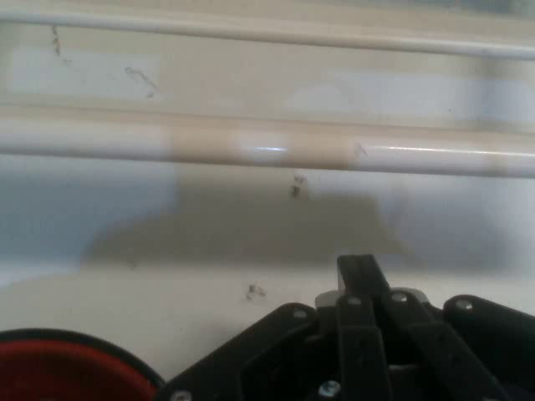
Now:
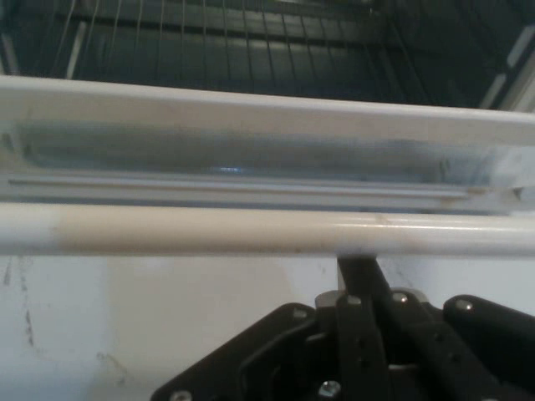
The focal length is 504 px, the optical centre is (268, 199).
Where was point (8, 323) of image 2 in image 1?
[33, 34]
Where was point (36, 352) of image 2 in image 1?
[63, 63]
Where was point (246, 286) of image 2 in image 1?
[286, 19]
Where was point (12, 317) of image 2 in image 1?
[37, 28]
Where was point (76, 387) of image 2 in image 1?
[104, 98]
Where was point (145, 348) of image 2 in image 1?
[175, 70]
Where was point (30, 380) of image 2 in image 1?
[58, 88]
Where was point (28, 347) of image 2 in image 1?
[54, 58]
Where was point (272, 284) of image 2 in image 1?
[316, 19]
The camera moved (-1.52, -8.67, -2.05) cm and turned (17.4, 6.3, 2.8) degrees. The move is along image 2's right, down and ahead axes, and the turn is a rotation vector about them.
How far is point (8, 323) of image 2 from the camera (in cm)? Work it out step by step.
In image 1: (33, 34)
Lens distortion: small
Without the rotation = (33, 34) rotated by (-17.4, -6.3, -2.8) degrees = (-29, 201)
Disparity in y = 201 − 323 = -122 px
Pixels from centre = 201 − 199 = 2 px
Depth = (focal length × move down − pixels from centre × move ahead) / disparity = (504 × (-8.67) − 2 × (-2.05)) / (-122) = (-4369.68 − (-4.1)) / (-122) = -4365.58 / (-122) = 35.8 cm
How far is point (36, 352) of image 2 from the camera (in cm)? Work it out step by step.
In image 1: (63, 63)
Lens distortion: small
Without the rotation = (63, 63) rotated by (-17.4, -6.3, -2.8) degrees = (0, 228)
Disparity in y = 228 − 352 = -124 px
Pixels from centre = 228 − 199 = 29 px
Depth = (focal length × move down − pixels from centre × move ahead) / disparity = (504 × (-8.67) − 29 × (-2.05)) / (-124) = (-4369.68 − (-59.45)) / (-124) = -4310.23 / (-124) = 34.8 cm
